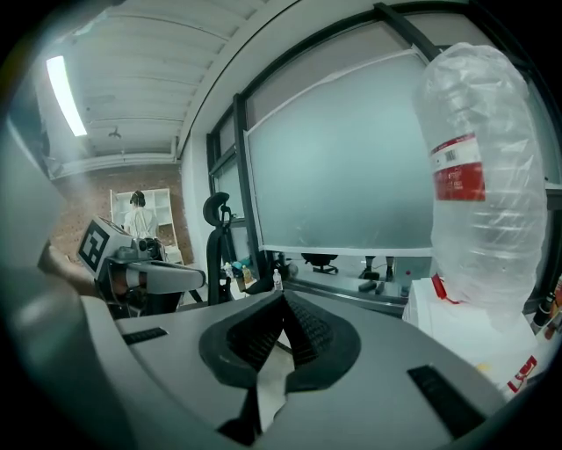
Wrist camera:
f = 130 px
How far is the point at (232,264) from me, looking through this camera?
around 1.63 m

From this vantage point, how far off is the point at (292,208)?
around 1.04 m

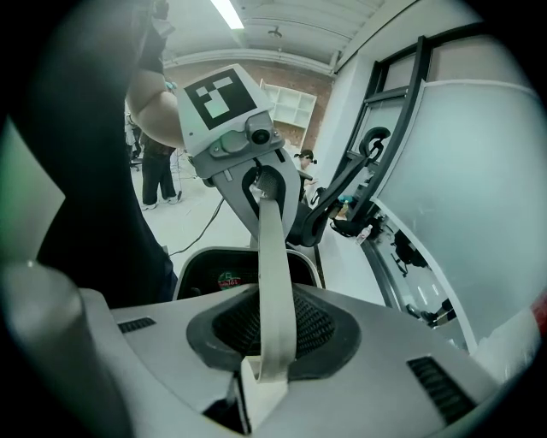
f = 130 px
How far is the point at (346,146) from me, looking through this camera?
around 1.66 m

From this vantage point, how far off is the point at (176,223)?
around 1.30 m

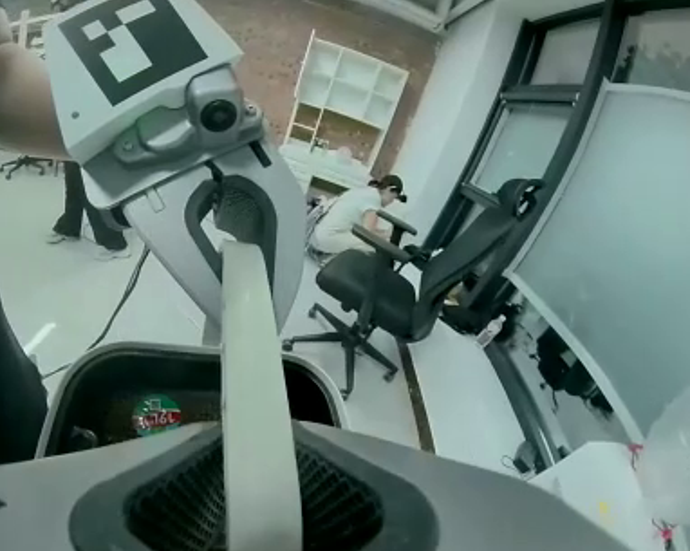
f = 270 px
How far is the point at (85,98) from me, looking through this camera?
around 0.07 m

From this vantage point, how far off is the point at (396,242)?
around 1.58 m

